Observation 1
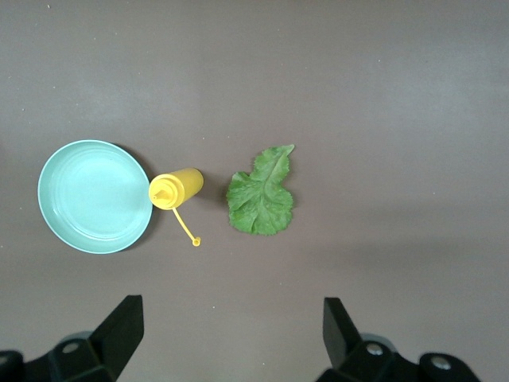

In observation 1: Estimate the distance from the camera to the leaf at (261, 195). About 532 mm from the camera.
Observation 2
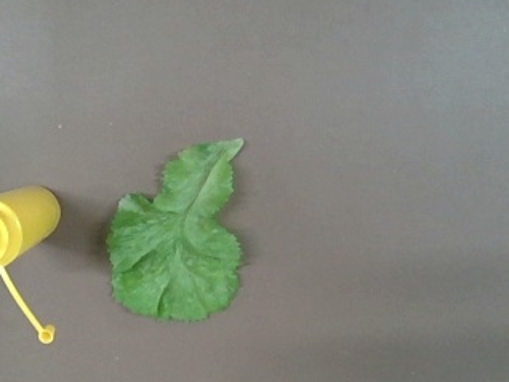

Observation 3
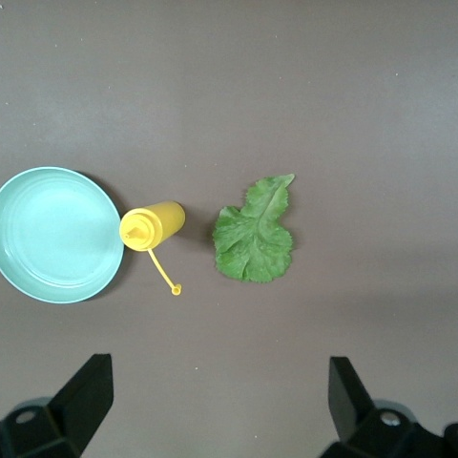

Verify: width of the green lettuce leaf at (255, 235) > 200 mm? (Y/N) N
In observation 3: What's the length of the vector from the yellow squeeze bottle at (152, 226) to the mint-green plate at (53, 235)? Around 239 mm.
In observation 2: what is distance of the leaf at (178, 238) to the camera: Somewhere near 530 mm.
